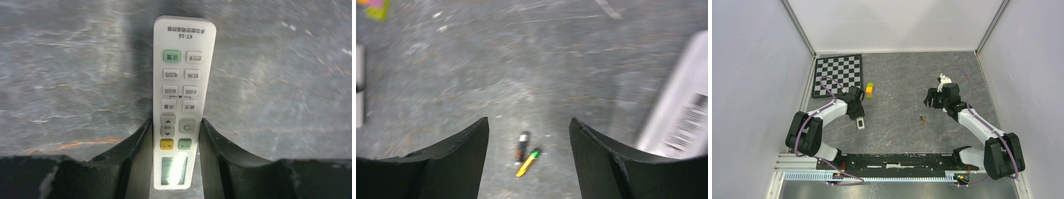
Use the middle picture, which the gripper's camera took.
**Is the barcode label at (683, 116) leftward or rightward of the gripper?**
right

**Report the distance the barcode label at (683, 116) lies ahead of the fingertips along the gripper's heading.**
about 1.0 cm

